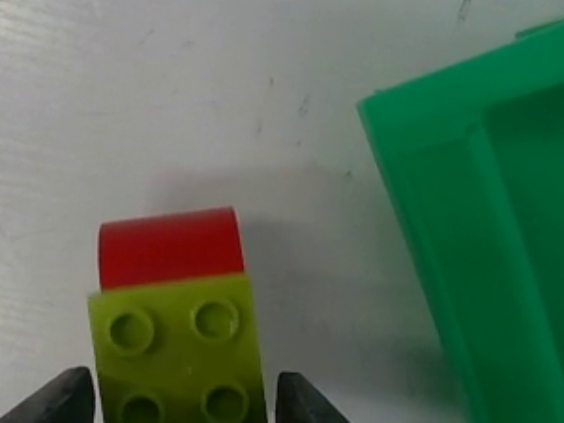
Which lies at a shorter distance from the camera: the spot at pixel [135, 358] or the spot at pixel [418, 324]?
The spot at pixel [135, 358], it seems.
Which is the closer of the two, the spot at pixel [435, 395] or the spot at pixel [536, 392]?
That's the spot at pixel [536, 392].
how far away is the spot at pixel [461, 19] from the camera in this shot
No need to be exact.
Estimated at 209 millimeters.
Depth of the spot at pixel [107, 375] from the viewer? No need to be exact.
It's about 138 millimeters away.
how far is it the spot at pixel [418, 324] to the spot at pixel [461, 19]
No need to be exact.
Roughly 85 millimeters in a straight line.
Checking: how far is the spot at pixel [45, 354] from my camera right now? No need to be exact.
About 206 millimeters.
